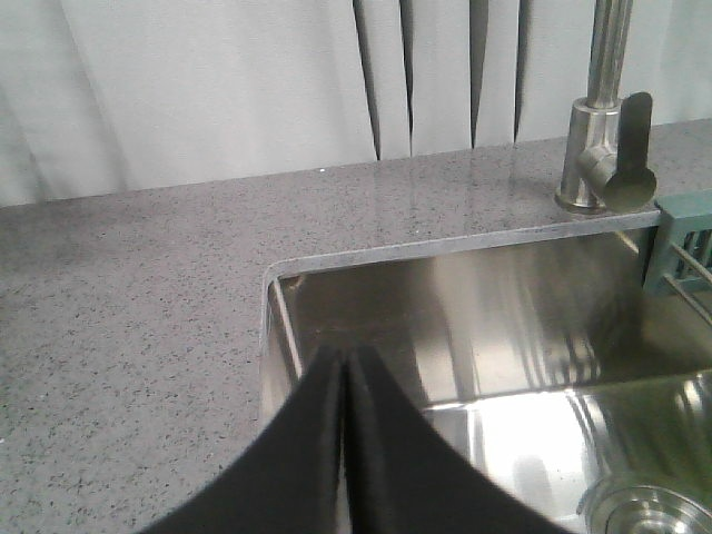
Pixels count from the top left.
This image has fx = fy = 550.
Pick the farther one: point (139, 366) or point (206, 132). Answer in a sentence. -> It's point (206, 132).
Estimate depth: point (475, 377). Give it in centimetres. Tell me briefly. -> About 55.2 cm.
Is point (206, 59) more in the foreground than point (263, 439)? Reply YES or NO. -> NO
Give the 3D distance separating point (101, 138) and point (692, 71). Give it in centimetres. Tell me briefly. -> About 65.3 cm apart.
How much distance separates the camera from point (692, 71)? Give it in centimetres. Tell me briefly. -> Looks like 61.2 cm.
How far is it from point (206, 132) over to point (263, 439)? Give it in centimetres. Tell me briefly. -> Around 56.1 cm.
